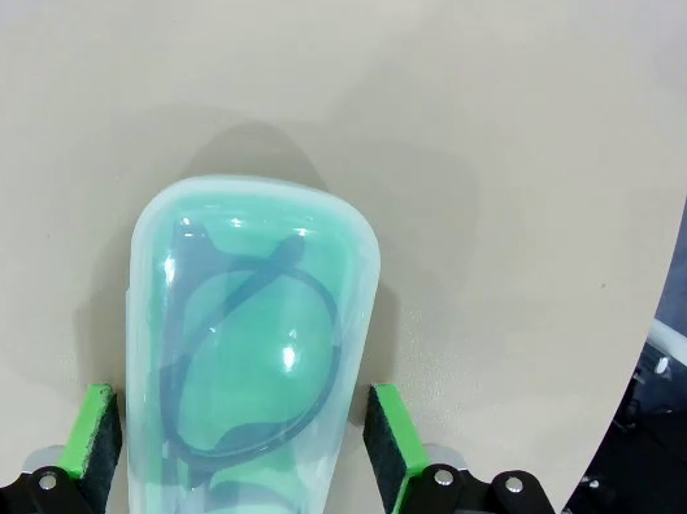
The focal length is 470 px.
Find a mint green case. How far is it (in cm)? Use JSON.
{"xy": [255, 270], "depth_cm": 11.3}
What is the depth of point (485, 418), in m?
0.16
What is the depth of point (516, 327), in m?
0.15
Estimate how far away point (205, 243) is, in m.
0.11
